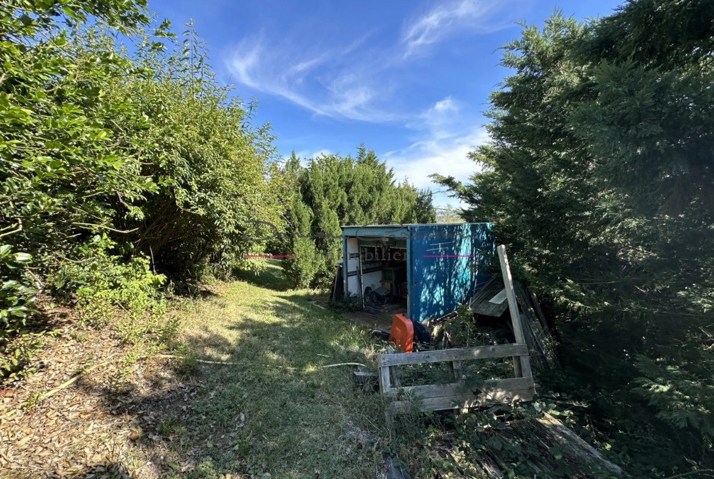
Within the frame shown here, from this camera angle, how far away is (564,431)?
93.0 inches

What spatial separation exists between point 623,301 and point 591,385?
1.13 metres

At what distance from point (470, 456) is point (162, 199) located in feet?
17.5

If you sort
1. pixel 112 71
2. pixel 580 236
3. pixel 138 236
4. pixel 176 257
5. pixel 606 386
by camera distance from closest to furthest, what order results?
1. pixel 112 71
2. pixel 606 386
3. pixel 580 236
4. pixel 138 236
5. pixel 176 257

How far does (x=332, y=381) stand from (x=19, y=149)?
3363 millimetres

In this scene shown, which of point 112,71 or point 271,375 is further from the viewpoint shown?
point 271,375

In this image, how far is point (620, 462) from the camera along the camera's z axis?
208 centimetres

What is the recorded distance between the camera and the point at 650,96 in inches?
71.3

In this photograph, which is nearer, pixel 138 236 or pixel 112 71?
pixel 112 71

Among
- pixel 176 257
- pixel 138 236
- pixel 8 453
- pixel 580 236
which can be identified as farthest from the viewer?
pixel 176 257

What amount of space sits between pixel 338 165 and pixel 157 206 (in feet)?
32.4

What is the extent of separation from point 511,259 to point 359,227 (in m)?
3.43

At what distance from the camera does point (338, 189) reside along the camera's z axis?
1187cm

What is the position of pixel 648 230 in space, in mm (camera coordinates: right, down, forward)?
(2794, -88, 2449)

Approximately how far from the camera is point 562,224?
140 inches

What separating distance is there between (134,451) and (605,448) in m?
3.99

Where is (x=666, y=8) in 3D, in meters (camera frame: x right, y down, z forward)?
(2.56, -1.91, 2.11)

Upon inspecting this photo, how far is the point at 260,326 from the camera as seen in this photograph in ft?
16.3

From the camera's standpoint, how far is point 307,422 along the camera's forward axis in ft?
8.24

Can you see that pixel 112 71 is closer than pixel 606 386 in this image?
Yes

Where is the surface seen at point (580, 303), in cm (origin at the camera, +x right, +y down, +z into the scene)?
(264, 76, 303)

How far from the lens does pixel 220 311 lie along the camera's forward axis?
18.4 ft

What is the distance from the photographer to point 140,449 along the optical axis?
2.08m
